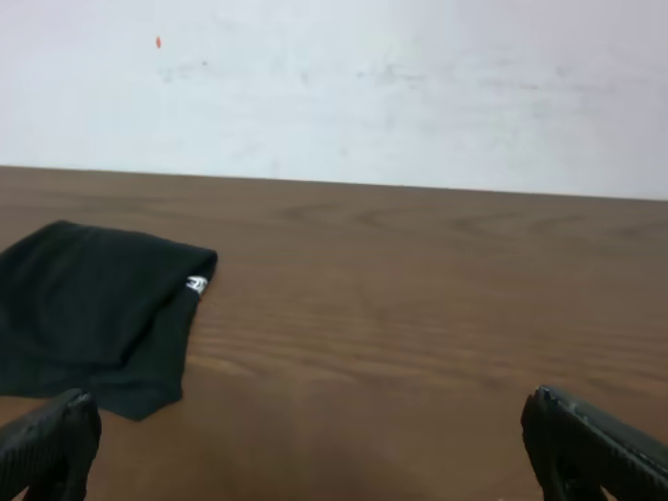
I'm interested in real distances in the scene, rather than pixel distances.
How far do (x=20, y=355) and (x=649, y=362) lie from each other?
45.9 centimetres

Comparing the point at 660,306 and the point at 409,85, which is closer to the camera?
the point at 660,306

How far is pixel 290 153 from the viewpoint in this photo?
1.932 feet

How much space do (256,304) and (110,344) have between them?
122 millimetres

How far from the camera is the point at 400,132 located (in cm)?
57.4

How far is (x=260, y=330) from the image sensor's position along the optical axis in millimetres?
355

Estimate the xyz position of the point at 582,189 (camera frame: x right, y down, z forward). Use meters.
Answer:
(0.331, -0.081, 0.615)

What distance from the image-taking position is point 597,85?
1.786 ft

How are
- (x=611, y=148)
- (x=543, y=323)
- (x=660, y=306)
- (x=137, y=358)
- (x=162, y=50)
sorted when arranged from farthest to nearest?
1. (x=611, y=148)
2. (x=162, y=50)
3. (x=660, y=306)
4. (x=543, y=323)
5. (x=137, y=358)

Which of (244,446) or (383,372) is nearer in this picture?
(244,446)

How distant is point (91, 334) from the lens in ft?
0.996

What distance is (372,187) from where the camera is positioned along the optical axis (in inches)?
23.89

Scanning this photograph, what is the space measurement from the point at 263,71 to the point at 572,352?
1.431 ft

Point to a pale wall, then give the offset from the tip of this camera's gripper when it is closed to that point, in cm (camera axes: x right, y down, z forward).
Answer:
(423,84), offset (11.1, -23.2, 44.8)

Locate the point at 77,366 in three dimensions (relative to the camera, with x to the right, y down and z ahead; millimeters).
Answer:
(-170, 77, 290)

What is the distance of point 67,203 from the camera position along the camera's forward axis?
517mm

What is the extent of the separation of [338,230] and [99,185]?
12.49 inches

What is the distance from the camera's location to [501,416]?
0.302 m

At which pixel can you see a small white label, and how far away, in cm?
[196, 284], 38.2 cm
